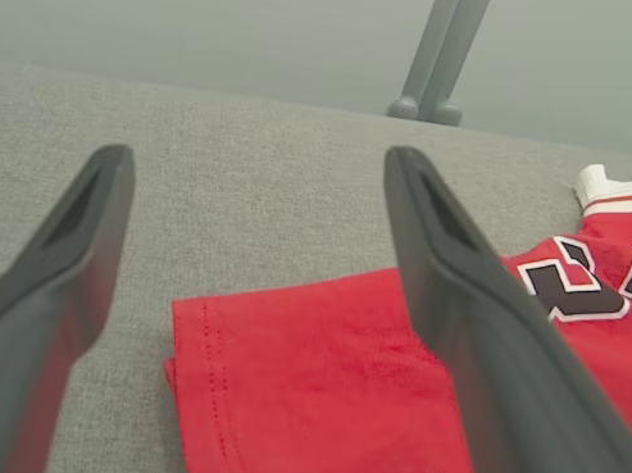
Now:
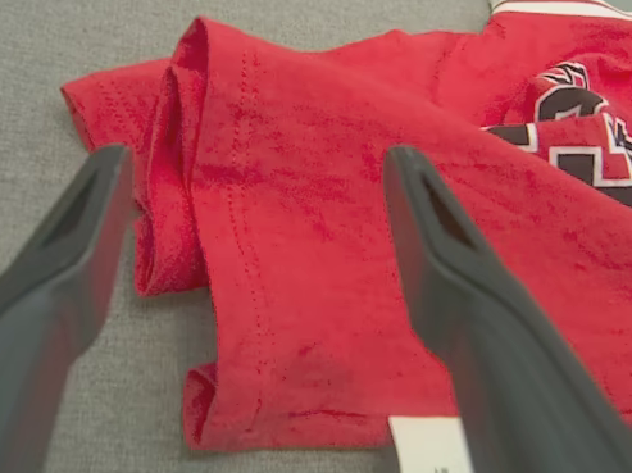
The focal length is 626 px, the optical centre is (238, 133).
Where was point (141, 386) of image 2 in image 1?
out of view
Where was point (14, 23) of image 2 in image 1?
[137, 297]
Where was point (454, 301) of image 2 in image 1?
on the gripper
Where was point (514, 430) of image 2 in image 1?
on the gripper
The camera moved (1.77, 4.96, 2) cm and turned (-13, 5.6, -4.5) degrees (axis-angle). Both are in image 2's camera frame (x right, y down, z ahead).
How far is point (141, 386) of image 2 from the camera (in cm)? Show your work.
Match in image 1: out of view, so can't triangulate
Estimated depth ≈ 17.8 cm
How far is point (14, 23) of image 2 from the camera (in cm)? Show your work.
Match in image 1: (137, 297)
Lens distortion: small
Without the rotation = (137, 297) rotated by (13, -5.6, 4.5) degrees = (70, 143)
Parallax in y = 143 − 23 = 120 px
Pixels from centre = 143 − 133 = 10 px
Depth = (focal length × move down − pixels from centre × move ahead) ÷ parallax = (626 × 4.96 − 10 × 2) ÷ 120 = (3104.96 − 20) ÷ 120 = 3084.96 ÷ 120 = 25.7 cm
